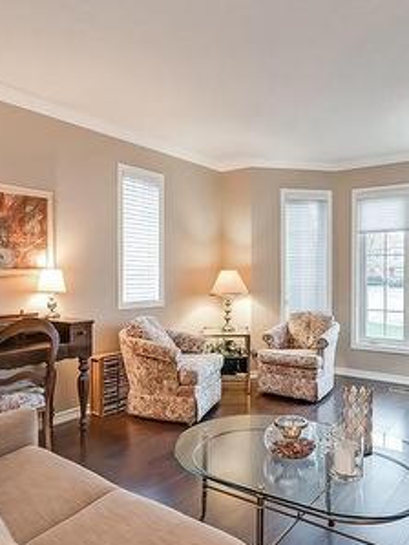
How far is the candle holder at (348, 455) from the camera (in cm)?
190.9
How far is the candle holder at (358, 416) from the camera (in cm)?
201.4
